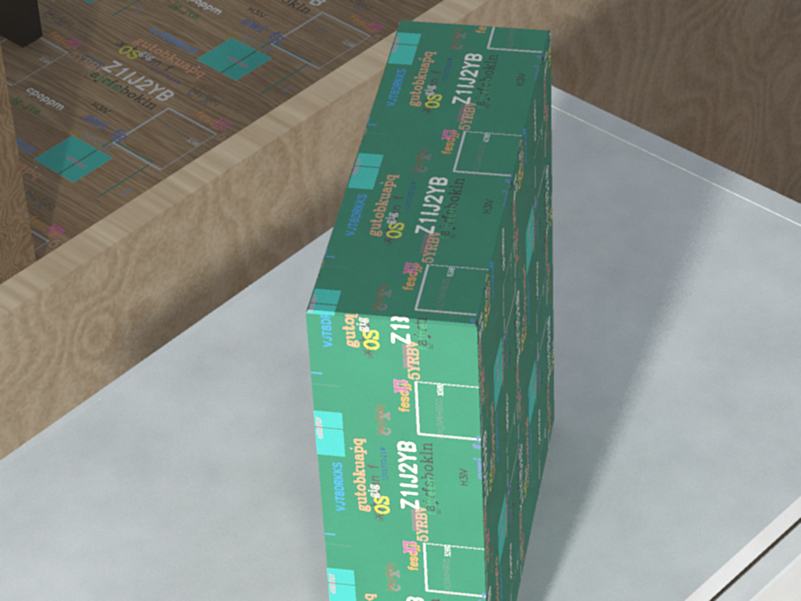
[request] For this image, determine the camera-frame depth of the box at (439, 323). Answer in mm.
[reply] 888 millimeters.
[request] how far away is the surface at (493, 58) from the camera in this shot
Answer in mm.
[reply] 1000 millimeters.
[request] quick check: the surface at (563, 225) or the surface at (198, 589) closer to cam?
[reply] The surface at (198, 589).
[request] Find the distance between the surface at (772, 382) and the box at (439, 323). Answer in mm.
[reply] 298 millimeters.
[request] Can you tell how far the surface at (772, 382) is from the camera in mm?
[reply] 1149 millimeters.
